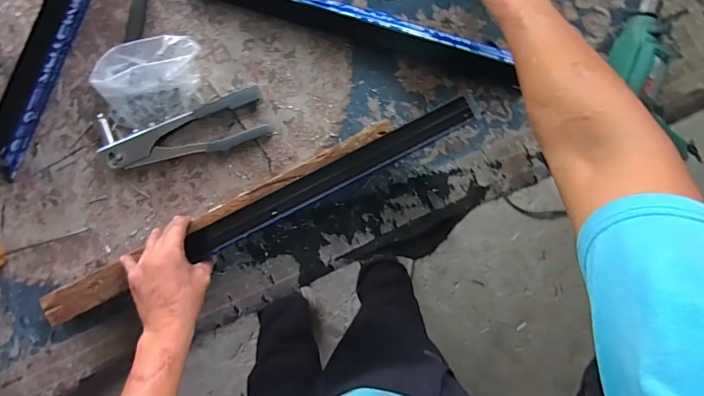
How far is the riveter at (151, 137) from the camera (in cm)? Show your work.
Opposite edges: (99, 156), (261, 98)
Actual span ≈ 25.0 cm
Apparent span = √((261 - 99)² + (156 - 98)²) = 172 px
Focal length ≈ 420 px
Distance from the camera = focal length × actual span / apparent span = 420 × 25.0 / 172 = 61.0 cm
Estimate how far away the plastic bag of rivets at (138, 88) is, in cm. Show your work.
Opposite edges: (89, 82), (200, 82)
Actual span ≈ 15.7 cm
Apparent span = 200 - 89 = 111 px
Distance from the camera = focal length × actual span / apparent span = 420 × 15.7 / 111 = 59.4 cm
